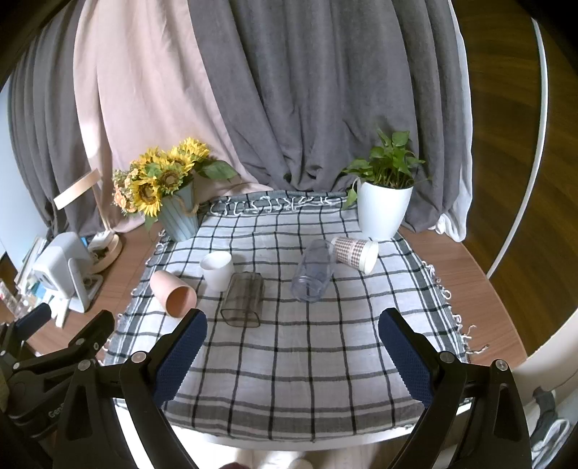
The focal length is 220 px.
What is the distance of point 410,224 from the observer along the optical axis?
1.896 ft

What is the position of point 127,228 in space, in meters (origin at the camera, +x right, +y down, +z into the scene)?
(-0.629, -0.073, 0.682)

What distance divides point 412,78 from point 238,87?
0.435 metres

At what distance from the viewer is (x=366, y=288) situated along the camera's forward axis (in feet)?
1.420

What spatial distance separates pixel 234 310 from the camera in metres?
0.412

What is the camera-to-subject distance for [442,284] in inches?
16.56

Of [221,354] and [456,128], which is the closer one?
[221,354]

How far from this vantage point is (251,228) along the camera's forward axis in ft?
2.035

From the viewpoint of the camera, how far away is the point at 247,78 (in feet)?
1.366

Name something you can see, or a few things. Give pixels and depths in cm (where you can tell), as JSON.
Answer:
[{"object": "pink cup", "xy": [172, 293]}, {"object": "clear cup", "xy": [314, 271]}, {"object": "smoky square cup", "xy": [244, 299], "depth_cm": 39.7}, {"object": "patterned paper cup", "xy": [356, 250], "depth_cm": 44.1}, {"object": "white cup", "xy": [218, 270], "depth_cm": 40.6}]

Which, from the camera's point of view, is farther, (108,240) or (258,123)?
(108,240)

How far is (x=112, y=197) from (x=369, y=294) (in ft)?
2.988

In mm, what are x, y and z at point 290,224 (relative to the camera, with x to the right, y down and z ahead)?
(-5, -64, 622)

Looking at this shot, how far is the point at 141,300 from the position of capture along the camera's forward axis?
0.428 meters

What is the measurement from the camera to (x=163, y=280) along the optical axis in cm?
39.2

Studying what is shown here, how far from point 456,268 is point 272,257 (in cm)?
47.3

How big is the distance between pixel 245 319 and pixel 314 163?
436 millimetres

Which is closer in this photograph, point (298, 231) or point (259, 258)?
point (259, 258)
